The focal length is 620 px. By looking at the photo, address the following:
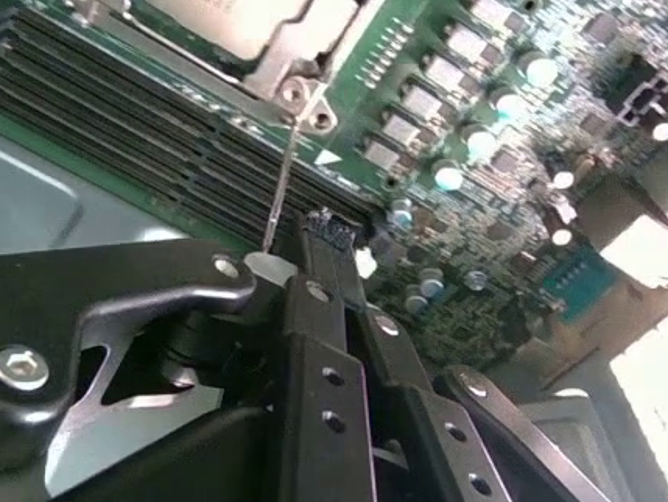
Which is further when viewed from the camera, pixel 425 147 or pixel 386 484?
pixel 425 147

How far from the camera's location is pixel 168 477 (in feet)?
0.223

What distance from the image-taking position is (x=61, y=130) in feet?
0.664

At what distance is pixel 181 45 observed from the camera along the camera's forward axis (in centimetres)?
18.8

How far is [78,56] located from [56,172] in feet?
0.141

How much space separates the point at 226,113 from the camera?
0.658ft

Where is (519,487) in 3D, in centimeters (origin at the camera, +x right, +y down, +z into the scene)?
(3.0, 3.9, 10.3)

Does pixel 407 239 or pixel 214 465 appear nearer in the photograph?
pixel 214 465

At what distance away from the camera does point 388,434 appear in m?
0.099

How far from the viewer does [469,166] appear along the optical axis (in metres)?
0.211

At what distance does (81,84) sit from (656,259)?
187mm

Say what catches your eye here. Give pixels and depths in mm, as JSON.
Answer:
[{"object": "thin locking lever", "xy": [277, 203], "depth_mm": 211}, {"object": "cpu cover", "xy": [298, 60], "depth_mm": 189}]

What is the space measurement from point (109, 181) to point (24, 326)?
0.151 m

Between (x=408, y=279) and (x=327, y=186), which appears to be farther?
(x=408, y=279)

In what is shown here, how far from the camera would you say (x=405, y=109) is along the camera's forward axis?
7.79 inches

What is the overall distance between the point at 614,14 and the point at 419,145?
0.064 meters

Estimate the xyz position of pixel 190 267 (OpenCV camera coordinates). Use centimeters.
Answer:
(-2.5, 0.3, 10.6)

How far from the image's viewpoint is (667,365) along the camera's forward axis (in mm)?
190
